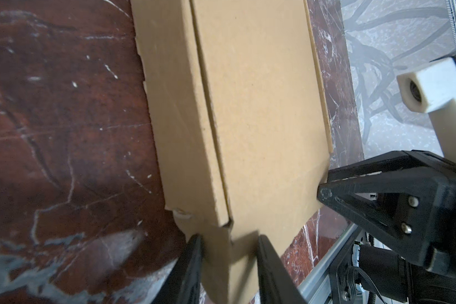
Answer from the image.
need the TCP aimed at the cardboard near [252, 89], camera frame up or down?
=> Should be up.
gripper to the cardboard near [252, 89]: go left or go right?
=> Right for the cardboard near [252, 89].
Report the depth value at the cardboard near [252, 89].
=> Roughly 10.8 centimetres from the viewpoint.
